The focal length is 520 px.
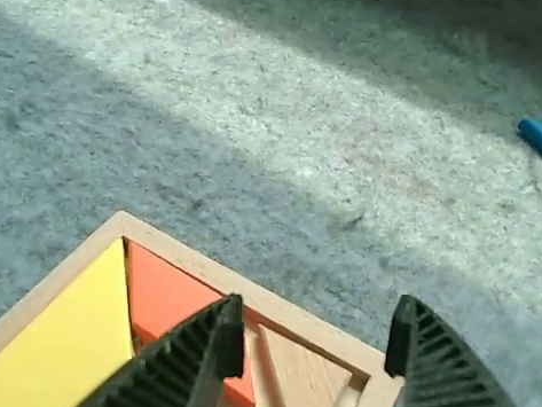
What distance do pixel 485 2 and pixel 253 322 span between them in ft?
0.962

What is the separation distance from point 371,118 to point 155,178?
0.113 metres

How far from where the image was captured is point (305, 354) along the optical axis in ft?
0.570

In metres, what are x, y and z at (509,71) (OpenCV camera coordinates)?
(0.139, -0.077, 0.300)

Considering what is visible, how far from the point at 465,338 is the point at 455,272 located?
29mm

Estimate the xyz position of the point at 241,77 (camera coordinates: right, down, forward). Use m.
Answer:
(-0.016, -0.067, 0.276)

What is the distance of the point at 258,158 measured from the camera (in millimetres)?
237

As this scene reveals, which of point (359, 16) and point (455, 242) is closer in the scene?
point (455, 242)

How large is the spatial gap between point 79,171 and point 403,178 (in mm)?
143

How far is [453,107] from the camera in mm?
273

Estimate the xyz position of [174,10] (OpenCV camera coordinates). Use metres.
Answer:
(-0.057, -0.115, 0.313)

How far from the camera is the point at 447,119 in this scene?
266mm

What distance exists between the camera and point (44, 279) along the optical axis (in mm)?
178

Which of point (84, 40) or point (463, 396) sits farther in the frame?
point (84, 40)

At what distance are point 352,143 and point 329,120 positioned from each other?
0.062 ft

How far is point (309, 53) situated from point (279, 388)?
7.72 inches

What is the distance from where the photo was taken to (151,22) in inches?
11.94

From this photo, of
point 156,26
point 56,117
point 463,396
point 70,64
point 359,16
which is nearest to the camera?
point 463,396

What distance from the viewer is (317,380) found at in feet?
0.553

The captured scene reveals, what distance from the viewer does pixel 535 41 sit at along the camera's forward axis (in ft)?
1.067

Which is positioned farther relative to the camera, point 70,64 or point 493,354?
point 70,64

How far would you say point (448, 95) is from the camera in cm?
28.0

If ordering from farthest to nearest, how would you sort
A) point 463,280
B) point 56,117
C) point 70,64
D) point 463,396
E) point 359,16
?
point 359,16 → point 70,64 → point 56,117 → point 463,280 → point 463,396
